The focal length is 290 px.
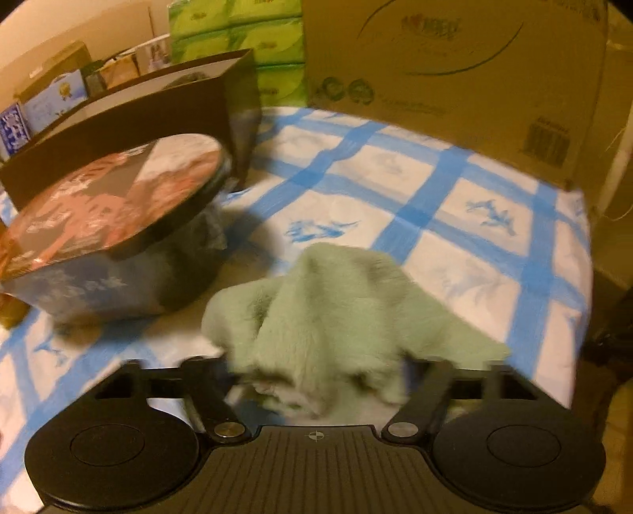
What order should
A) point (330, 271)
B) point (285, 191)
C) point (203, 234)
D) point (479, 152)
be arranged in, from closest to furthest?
1. point (330, 271)
2. point (203, 234)
3. point (285, 191)
4. point (479, 152)

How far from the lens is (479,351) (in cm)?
12.4

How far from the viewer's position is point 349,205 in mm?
251

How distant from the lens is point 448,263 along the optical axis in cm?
20.3

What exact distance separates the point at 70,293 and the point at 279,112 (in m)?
0.400

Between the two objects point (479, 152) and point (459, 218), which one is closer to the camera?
point (459, 218)

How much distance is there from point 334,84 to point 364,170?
19.8 centimetres

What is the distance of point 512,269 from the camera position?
194mm

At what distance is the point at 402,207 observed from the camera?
24.5cm

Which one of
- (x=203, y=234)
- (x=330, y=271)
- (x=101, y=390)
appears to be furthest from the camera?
(x=203, y=234)

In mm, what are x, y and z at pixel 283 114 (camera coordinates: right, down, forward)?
(-50, -243, 405)

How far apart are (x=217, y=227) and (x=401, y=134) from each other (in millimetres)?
283

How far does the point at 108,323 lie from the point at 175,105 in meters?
0.184

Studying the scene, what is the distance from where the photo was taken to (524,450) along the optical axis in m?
0.042

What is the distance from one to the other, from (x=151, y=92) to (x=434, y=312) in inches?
20.33

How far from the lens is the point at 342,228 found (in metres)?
0.231

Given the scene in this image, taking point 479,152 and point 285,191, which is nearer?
point 285,191

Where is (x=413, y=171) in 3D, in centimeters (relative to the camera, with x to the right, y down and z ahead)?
(10.2, -10.6, 28.3)

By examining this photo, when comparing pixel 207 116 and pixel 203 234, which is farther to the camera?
pixel 207 116

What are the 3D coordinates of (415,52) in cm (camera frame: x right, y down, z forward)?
(12.1, -26.6, 26.8)

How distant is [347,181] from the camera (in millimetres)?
276

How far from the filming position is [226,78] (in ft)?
0.674

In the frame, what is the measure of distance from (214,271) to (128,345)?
0.272 feet
